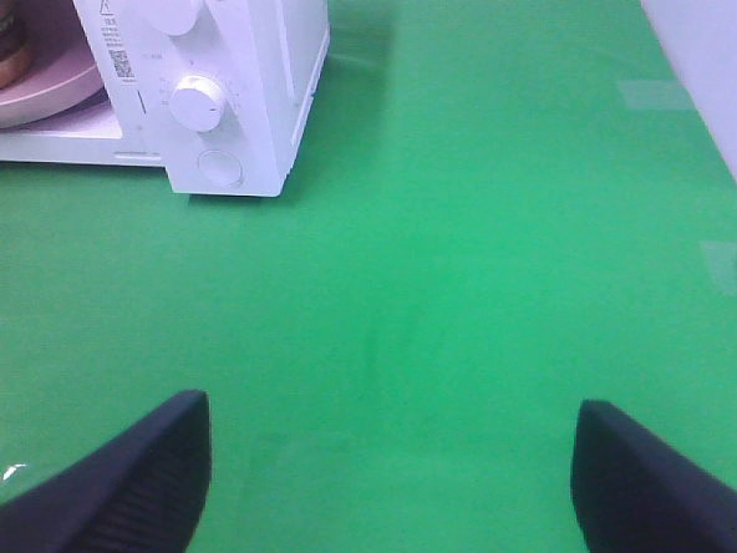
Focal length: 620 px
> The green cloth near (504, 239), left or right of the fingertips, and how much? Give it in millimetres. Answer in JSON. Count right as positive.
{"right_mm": 95}
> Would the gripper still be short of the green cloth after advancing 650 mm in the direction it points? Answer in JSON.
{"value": false}
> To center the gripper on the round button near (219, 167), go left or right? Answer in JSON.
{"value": "left"}
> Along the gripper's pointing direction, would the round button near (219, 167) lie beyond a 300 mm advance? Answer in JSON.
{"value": true}
